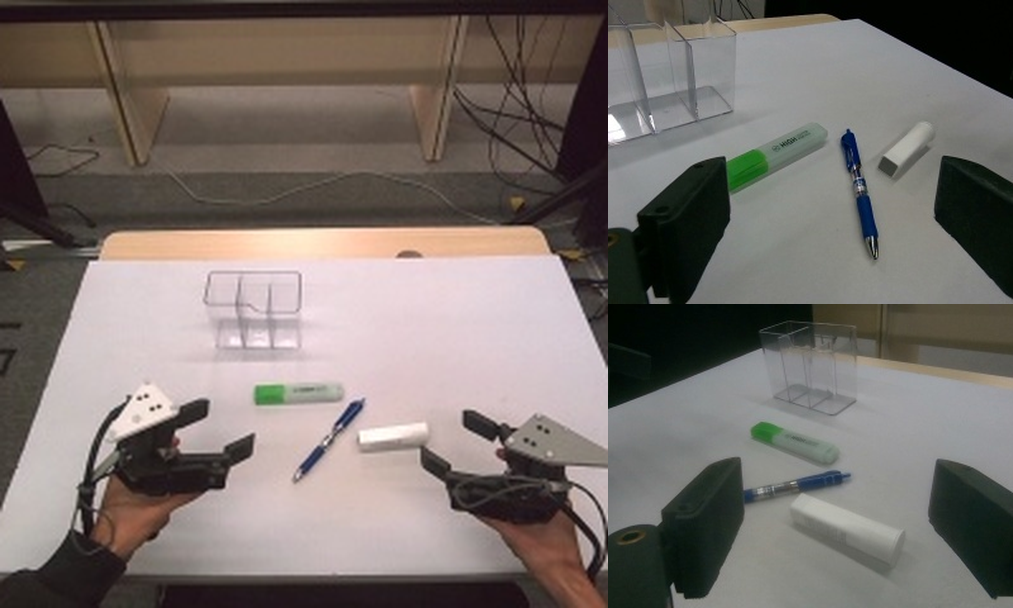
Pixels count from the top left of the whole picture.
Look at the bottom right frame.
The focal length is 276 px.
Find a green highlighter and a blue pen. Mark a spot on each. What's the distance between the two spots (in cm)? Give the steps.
Green highlighter: at (795, 441), depth ~ 31.0 cm
Blue pen: at (797, 486), depth ~ 26.3 cm
Gap across the image ~ 4.6 cm
Depth gap = 31.0 - 26.3 = 4.7 cm
Total distance = sqrt(gap across the image**2 + depth gap**2) = sqrt(4.6**2 + 4.7**2) = 6.6 cm
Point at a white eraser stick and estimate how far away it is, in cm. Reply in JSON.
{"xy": [846, 528], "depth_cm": 19.9}
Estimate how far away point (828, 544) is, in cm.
21.5
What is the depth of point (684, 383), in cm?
53.7
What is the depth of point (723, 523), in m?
0.077
